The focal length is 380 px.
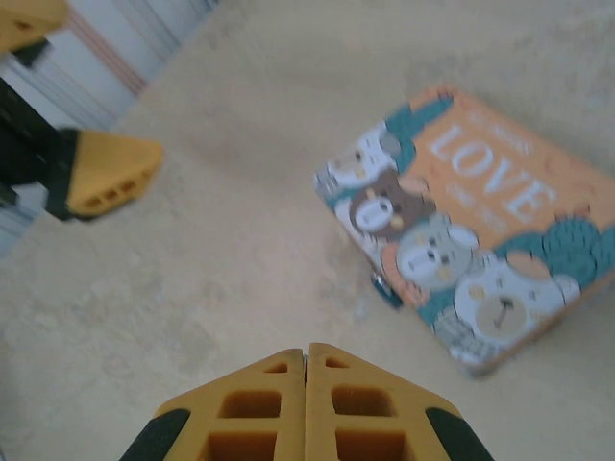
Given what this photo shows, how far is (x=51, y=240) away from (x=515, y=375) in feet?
1.927

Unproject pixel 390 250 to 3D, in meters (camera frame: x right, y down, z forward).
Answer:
(0.054, 0.014, 0.238)

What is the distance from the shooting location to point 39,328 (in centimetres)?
45.6

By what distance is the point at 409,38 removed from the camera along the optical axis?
1.431 ft

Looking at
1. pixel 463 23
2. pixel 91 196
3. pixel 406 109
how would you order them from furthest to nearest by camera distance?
pixel 463 23 > pixel 406 109 > pixel 91 196

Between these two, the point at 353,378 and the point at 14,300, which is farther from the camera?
the point at 14,300

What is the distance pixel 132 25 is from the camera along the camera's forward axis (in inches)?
25.94

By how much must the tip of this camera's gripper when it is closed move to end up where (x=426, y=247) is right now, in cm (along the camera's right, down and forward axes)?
(7.3, -2.2, 13.6)

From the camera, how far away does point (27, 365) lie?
1.422 ft

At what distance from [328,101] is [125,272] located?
1.020 feet

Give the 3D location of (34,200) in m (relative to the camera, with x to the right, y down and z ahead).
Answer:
(-0.454, -0.047, 0.628)

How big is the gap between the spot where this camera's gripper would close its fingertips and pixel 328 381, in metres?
0.021

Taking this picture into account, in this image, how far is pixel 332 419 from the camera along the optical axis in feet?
0.202

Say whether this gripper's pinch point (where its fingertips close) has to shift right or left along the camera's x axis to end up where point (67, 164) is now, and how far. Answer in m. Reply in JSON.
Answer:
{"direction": "left", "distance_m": 0.152}

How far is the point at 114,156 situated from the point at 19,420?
34.5 centimetres

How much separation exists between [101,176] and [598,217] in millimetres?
285

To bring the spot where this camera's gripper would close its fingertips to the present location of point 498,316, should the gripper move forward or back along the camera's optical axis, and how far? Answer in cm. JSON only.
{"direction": "forward", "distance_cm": 10.2}

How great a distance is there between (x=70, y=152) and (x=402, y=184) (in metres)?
0.220

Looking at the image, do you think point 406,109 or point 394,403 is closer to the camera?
point 394,403

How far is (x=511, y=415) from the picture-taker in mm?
232

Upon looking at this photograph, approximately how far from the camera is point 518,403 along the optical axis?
0.234 m

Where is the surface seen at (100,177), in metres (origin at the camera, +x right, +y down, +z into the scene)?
(-0.127, -0.032, 0.234)

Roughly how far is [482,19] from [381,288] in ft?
1.062

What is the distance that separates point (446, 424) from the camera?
6.0 cm

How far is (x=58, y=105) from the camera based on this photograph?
0.615 m

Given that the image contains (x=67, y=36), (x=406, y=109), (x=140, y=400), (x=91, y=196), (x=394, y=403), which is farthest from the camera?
(x=67, y=36)

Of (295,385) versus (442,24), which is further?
(442,24)
